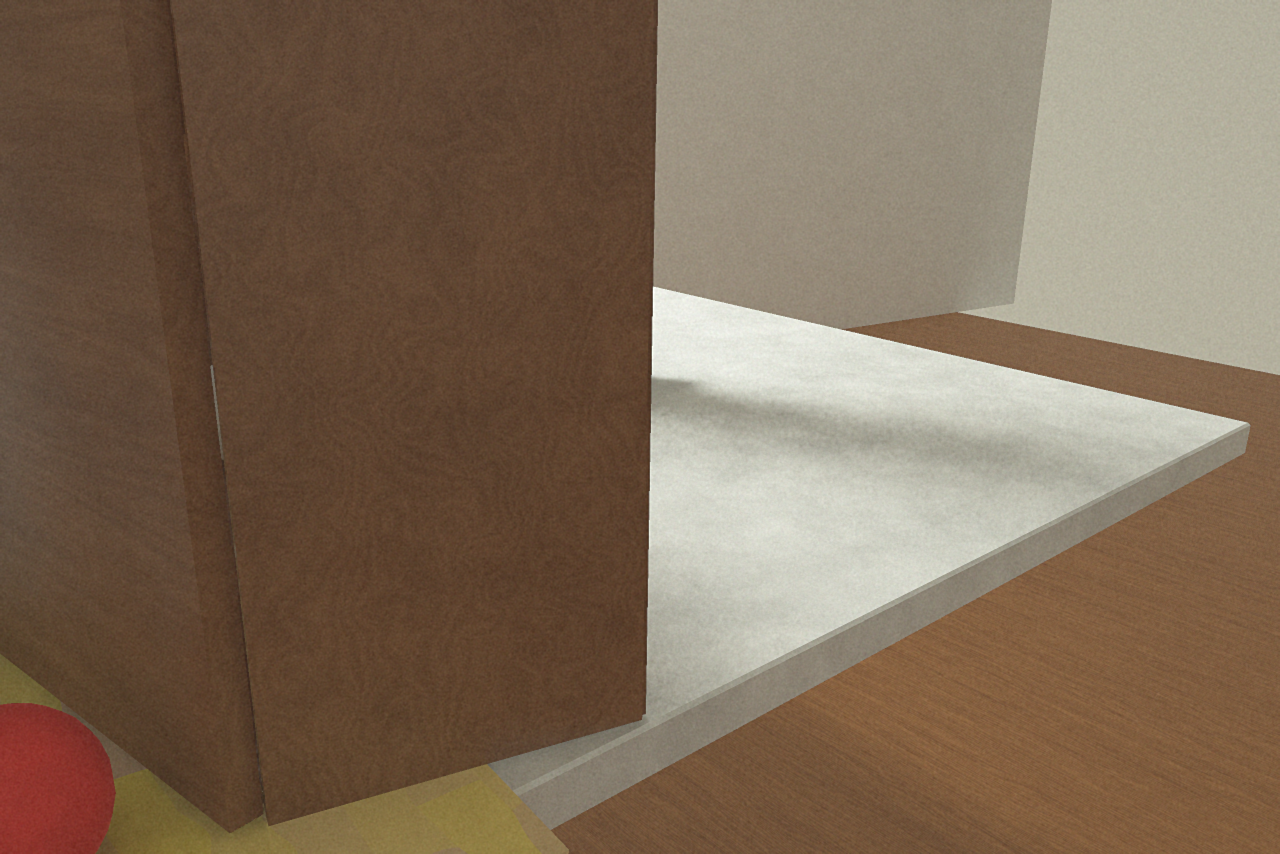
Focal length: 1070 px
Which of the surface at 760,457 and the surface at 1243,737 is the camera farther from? My answer is the surface at 1243,737.
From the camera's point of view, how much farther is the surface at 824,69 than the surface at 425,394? Roughly 406 centimeters farther from the camera.
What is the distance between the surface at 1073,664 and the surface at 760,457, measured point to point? About 162 centimeters apart.
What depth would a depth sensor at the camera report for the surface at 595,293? That's 40 centimeters.
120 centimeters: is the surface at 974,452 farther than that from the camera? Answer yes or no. no
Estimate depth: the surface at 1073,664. It's about 214 centimeters away.
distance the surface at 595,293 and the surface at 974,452 Estimated: 50 centimeters.
